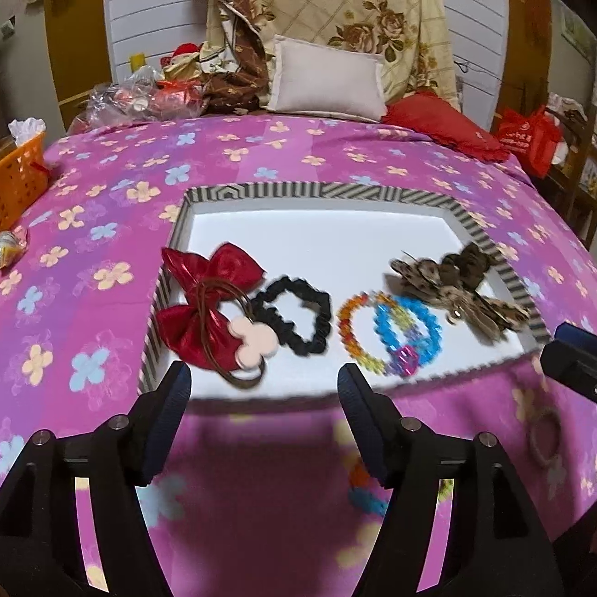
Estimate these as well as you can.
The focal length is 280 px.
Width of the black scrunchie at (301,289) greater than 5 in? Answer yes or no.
no
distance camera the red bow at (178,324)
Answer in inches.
7
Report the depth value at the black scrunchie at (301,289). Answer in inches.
9
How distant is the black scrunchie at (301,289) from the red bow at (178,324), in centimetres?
10
